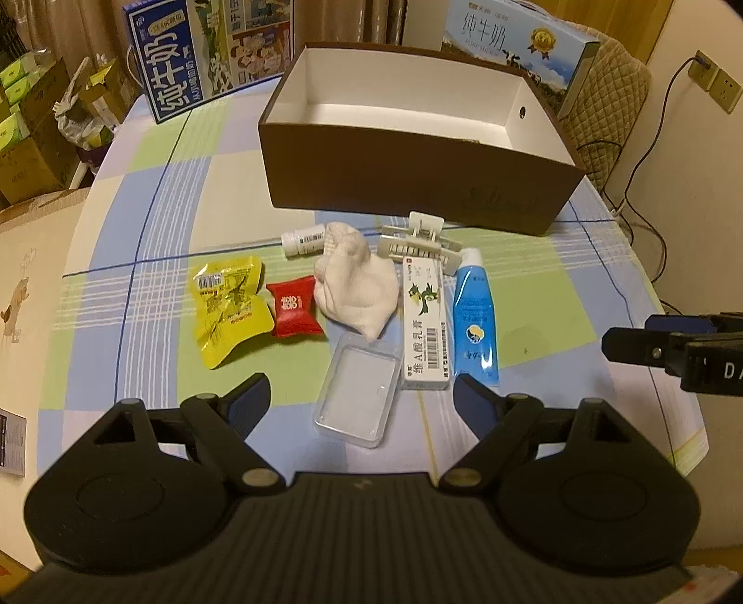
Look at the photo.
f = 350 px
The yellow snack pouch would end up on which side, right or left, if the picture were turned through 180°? right
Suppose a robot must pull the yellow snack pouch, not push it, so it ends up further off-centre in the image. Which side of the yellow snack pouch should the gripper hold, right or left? left
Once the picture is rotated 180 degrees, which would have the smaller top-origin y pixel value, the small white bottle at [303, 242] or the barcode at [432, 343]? the barcode
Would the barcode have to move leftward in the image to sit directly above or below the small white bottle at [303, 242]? yes
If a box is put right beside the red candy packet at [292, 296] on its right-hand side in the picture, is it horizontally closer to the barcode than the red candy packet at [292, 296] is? yes
